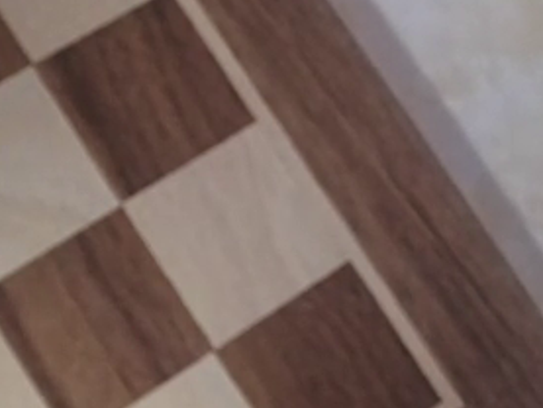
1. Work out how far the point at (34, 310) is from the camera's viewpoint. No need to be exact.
17 centimeters
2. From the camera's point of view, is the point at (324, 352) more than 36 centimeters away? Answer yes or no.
no
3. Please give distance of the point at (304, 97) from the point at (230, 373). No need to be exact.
5 centimeters
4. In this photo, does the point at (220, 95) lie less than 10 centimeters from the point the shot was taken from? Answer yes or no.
no
